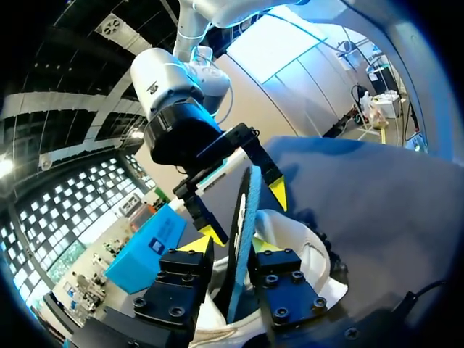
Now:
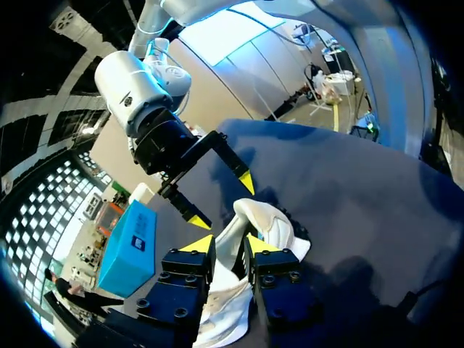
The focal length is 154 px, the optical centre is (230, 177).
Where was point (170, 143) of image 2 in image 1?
[178, 122]
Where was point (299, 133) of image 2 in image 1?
[348, 148]
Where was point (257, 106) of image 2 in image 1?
[306, 129]
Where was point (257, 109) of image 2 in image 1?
[306, 131]
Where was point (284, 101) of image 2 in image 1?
[333, 124]
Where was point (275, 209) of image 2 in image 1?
[309, 230]
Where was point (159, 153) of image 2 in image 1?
[165, 133]
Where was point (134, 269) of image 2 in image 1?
[143, 270]
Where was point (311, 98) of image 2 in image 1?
[359, 122]
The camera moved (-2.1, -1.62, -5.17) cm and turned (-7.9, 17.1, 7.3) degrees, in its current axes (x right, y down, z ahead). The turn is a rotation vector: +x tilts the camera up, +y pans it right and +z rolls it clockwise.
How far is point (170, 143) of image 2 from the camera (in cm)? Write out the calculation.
In image 1: (178, 122)
Lens distortion: too large to triangulate
Depth ≈ 14.4 cm
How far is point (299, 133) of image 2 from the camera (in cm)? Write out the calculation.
In image 1: (348, 148)
Lens distortion: too large to triangulate
Depth ≈ 36.8 cm
